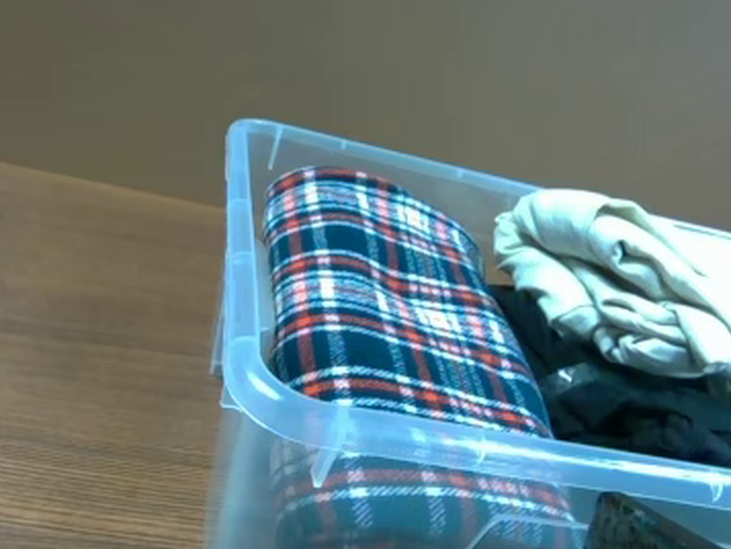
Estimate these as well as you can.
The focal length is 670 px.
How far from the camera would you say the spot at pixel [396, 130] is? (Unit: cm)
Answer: I'd estimate 61.3 cm.
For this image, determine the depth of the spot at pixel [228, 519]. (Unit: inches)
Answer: It's 9.0 in away.
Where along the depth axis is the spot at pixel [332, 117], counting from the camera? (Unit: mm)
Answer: 597 mm.
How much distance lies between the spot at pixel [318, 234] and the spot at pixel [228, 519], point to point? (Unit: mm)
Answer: Around 147 mm, point to point.
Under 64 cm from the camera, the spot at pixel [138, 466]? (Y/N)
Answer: Y
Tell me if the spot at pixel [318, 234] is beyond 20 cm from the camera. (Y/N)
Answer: Y
